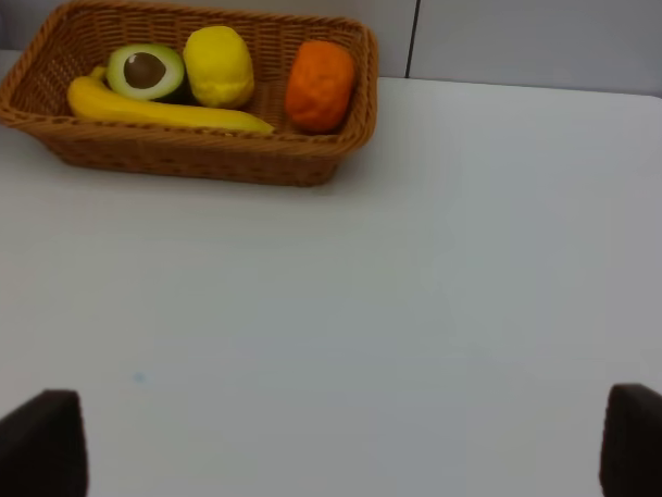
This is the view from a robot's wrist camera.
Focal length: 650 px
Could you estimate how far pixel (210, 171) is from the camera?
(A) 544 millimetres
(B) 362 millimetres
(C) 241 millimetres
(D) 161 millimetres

A

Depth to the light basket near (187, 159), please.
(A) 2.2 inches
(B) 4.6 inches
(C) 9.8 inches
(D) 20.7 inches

D

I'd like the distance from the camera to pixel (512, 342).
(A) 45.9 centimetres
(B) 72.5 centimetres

A

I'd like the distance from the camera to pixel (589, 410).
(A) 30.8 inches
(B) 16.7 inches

B

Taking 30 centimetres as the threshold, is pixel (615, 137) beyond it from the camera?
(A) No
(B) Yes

B

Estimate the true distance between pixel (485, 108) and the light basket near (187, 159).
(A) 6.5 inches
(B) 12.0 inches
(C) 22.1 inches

B

